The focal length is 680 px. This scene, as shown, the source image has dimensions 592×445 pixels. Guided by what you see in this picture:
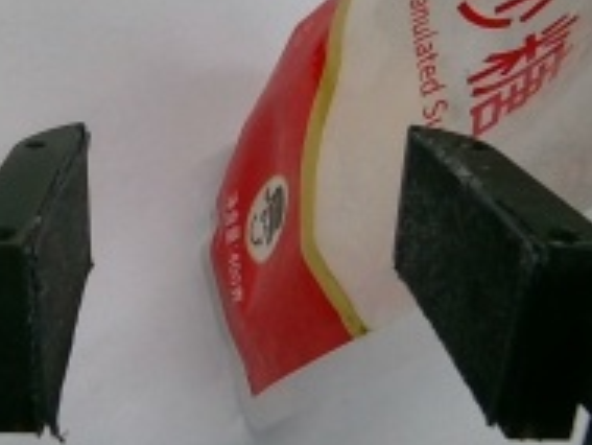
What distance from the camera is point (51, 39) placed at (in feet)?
0.673

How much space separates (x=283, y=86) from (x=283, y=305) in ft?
0.196

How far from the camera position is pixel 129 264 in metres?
0.189

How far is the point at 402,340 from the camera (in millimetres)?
229

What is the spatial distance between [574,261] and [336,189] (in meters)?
0.077

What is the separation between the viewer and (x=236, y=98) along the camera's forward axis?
23.5 centimetres

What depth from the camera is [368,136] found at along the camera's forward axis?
0.149 m

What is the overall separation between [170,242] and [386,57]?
0.084 meters

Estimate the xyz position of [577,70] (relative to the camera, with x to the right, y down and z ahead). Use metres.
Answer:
(0.041, -0.023, 0.108)

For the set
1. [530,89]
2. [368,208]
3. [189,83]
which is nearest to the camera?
[530,89]

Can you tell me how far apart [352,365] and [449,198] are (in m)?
0.130

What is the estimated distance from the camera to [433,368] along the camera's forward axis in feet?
0.756

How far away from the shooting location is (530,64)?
0.414ft

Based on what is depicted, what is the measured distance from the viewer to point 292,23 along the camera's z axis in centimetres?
26.7

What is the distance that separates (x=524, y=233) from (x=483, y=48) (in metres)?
0.071

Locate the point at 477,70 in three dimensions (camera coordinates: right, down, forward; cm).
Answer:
(3.4, -2.9, 13.6)

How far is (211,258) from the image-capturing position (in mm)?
201

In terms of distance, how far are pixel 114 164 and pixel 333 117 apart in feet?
0.247

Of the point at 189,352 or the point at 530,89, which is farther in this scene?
the point at 189,352

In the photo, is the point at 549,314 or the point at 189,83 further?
the point at 189,83

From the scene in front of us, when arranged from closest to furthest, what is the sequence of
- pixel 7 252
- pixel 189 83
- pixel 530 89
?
pixel 7 252, pixel 530 89, pixel 189 83

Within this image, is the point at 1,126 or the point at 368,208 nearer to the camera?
the point at 368,208

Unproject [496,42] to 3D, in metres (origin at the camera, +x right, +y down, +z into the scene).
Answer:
(0.038, -0.035, 0.137)
